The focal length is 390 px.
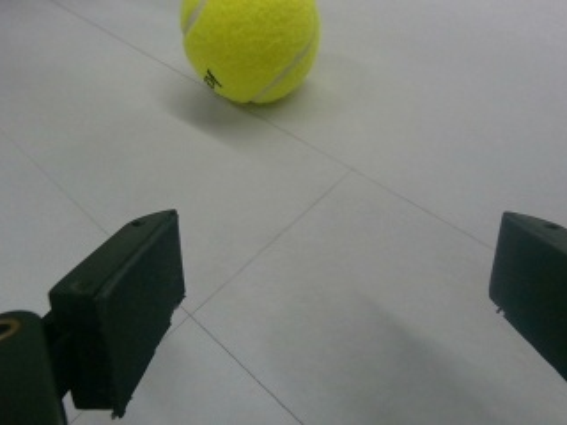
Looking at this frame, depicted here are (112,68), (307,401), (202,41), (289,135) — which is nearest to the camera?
(307,401)

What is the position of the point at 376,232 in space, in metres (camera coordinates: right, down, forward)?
(0.037, 0.008, 0.150)

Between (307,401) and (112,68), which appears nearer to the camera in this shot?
(307,401)

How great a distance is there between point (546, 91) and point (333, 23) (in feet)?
0.46

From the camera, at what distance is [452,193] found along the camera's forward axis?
16.2 centimetres

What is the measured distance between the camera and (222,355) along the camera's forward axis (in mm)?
123

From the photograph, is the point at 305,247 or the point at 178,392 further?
the point at 305,247

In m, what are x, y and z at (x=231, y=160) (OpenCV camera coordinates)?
(-0.024, -0.024, 0.179)

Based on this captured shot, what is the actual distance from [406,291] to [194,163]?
10.8 cm

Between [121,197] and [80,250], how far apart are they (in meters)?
0.03

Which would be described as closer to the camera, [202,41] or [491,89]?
[202,41]

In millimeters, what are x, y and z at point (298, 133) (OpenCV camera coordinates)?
(8, -39, 190)

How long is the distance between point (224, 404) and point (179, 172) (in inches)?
3.98

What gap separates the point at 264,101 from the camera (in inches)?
7.63

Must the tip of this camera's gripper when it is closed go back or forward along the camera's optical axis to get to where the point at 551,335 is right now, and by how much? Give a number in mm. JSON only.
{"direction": "back", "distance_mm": 39}

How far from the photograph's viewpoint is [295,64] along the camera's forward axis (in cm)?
17.3

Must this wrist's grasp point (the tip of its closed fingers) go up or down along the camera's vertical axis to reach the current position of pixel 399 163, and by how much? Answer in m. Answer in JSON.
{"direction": "up", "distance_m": 0.029}

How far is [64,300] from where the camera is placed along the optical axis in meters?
0.06

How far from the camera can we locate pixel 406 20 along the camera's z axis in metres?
0.26

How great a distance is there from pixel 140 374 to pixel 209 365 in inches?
1.88

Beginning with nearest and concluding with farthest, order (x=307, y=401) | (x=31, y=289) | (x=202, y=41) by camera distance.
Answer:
(x=307, y=401) → (x=31, y=289) → (x=202, y=41)

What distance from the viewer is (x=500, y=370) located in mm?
116

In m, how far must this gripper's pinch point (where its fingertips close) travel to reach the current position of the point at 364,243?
0.04

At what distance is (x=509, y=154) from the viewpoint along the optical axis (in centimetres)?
17.5

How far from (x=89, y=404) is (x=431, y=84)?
0.21 metres

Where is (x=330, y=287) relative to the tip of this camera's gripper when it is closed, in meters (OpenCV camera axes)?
(0.003, 0.020, 0.024)

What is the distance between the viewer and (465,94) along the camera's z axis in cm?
20.6
